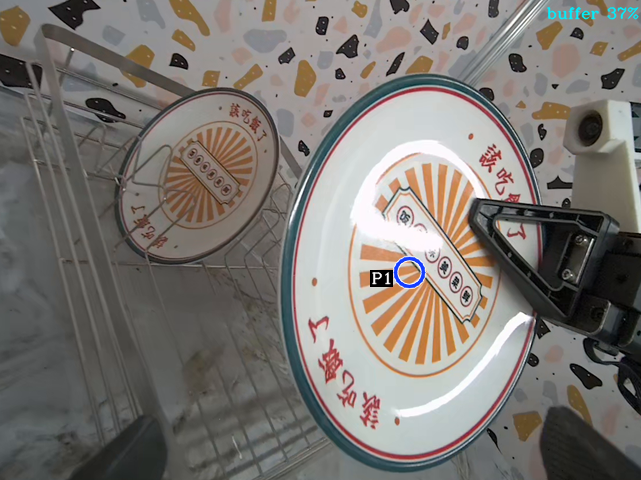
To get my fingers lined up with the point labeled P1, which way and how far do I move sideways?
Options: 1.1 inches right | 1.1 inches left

1.1 inches right

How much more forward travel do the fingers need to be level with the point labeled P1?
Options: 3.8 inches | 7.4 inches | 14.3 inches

3.8 inches

